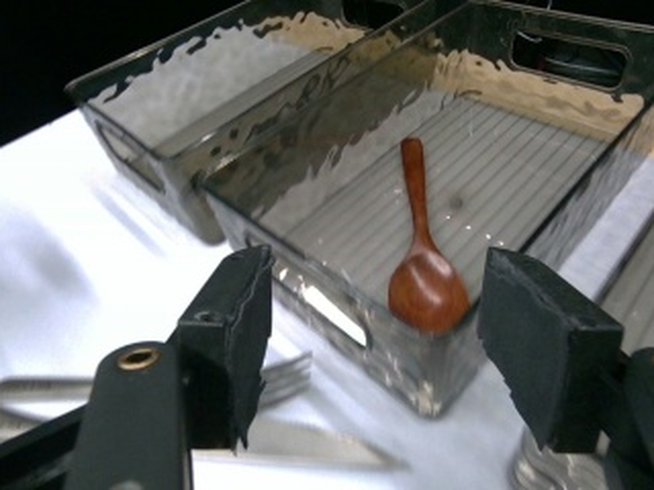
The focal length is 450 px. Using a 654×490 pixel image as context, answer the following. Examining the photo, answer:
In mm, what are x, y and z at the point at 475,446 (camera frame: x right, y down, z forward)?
(65, 88, 194)

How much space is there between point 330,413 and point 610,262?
175 mm

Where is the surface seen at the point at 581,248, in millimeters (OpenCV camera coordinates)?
(148, 2, 255)

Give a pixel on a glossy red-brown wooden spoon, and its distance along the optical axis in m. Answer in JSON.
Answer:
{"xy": [422, 254], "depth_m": 0.249}

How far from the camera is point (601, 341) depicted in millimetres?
67

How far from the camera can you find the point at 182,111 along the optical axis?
0.405 m

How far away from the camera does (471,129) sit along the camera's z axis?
34.5cm

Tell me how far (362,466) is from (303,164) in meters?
0.176

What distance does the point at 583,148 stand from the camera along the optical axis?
1.020 feet

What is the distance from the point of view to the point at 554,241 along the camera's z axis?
20.3 cm

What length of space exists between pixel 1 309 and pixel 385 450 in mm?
270

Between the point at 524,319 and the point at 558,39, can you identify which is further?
the point at 558,39

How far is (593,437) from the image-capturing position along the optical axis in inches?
2.87

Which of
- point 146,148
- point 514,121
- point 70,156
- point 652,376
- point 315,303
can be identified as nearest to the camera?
point 652,376

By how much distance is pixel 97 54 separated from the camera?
0.549 m

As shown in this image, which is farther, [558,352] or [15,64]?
[15,64]

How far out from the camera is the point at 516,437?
193 mm

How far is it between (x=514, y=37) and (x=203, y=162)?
247mm
